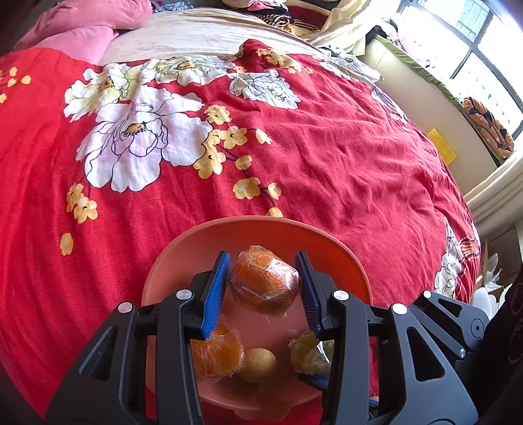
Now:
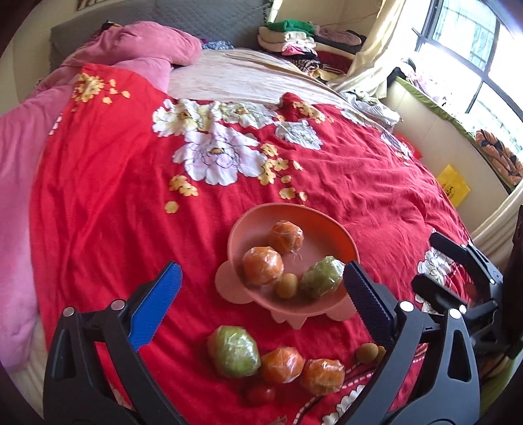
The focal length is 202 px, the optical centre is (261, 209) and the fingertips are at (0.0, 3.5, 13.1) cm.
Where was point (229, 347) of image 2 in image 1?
out of view
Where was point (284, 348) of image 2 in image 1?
out of view
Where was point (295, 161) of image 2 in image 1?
[258, 128]
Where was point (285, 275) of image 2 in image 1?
[251, 354]
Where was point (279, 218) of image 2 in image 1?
[233, 244]
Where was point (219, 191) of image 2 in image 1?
[129, 202]
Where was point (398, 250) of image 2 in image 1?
[416, 264]
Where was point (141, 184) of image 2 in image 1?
[39, 206]
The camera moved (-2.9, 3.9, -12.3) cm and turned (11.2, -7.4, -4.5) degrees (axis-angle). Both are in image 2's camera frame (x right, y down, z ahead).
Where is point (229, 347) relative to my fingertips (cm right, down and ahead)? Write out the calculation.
Match in image 1: out of view, so can't triangulate
Depth by eye ≈ 14.0 cm
Right of the camera ≈ -2.6 cm
Down from the camera ≈ 11.8 cm
Offset = (right, down, depth) - fingertips = (-2.6, 11.8, 14.0) - (0.0, 3.5, 13.1) = (-2.6, 8.3, 0.9) cm
Between the fingers? no
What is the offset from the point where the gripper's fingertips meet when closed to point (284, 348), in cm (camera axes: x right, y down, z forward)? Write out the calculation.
Match in image 1: out of view, so can't triangulate
Depth by eye ≈ 15.3 cm
Right of the camera ≈ 2.1 cm
Down from the camera ≈ 12.9 cm
Offset = (right, down, depth) - fingertips = (2.1, 12.9, 15.3) - (0.0, 3.5, 13.1) = (2.1, 9.4, 2.2) cm
Between the fingers? no
